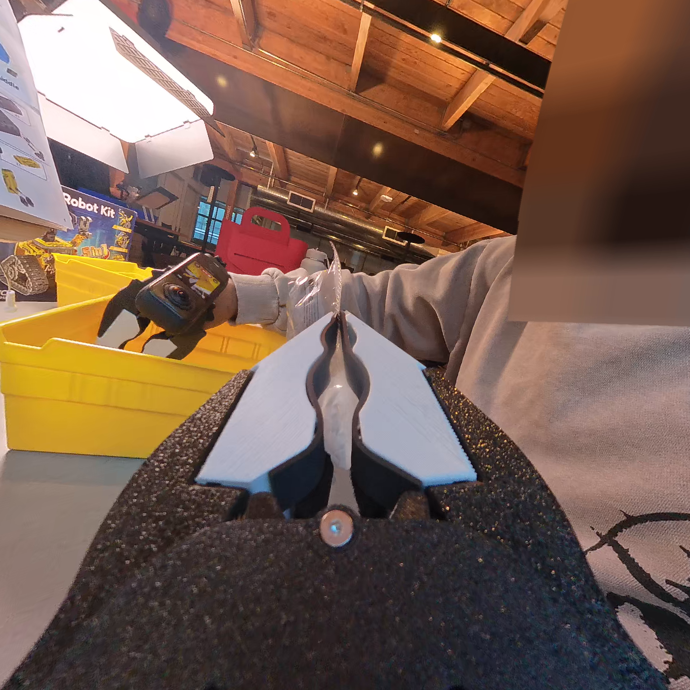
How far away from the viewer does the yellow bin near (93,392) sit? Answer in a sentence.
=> In camera coordinates, the yellow bin near (93,392) has a depth of 0.225 meters.
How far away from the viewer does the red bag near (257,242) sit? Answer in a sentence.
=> In camera coordinates, the red bag near (257,242) has a depth of 1.108 meters.
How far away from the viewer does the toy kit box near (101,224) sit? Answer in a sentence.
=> In camera coordinates, the toy kit box near (101,224) has a depth of 0.613 meters.
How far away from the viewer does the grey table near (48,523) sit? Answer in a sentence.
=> In camera coordinates, the grey table near (48,523) has a depth of 0.185 meters.
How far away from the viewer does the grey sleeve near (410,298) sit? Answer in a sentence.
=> In camera coordinates, the grey sleeve near (410,298) has a depth of 0.436 meters.
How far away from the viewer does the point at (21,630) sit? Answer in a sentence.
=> In camera coordinates, the point at (21,630) has a depth of 0.137 meters.
